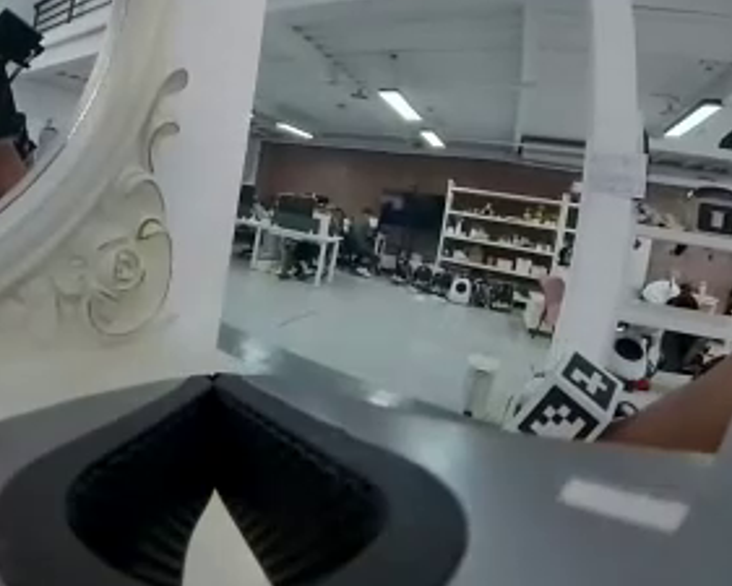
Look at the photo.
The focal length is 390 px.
the surface at 459,373 further than 9 metres from cam
Answer in JSON.
=> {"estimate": false}
Which is further into the scene, the surface at 45,282 or the surface at 290,175? Answer in JSON.
=> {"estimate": "surface at 290,175"}
Length of the straight line joining the surface at 459,373 and the surface at 496,1? Use meters. A rough figure will do. Answer in JSON.
=> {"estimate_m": 2.9}
What depth does the camera see the surface at 504,295 at? Use meters. A rough figure will do. Answer in JSON.
=> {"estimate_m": 6.2}
I want to know how far the surface at 496,1 is from the camera. Use meters. A rough figure will do. Answer in JSON.
=> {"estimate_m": 2.1}
